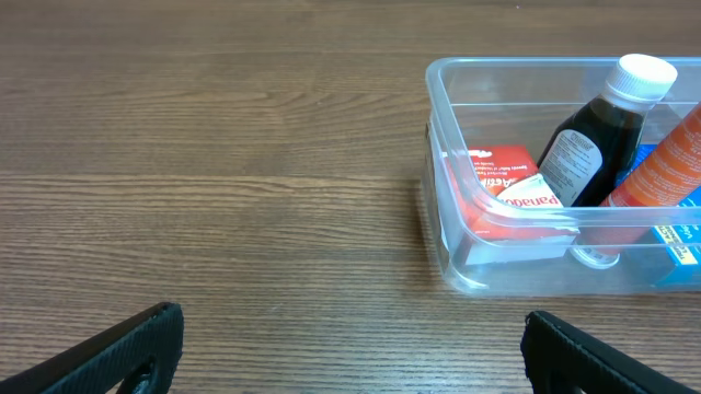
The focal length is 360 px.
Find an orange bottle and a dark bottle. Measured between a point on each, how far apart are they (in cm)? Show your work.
Orange bottle: at (663, 181), depth ≈ 19.1 cm
Dark bottle: at (587, 154), depth ≈ 23.1 cm
Gap in the image plane ≈ 2.4 cm
Depth gap = 23.1 − 19.1 = 4.0 cm
Total distance = √(gap in the image plane² + depth gap²) = √(2.4² + 4.0²) = 4.7 cm
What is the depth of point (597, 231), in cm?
16.7
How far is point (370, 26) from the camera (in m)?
0.482
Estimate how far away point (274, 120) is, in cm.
34.4
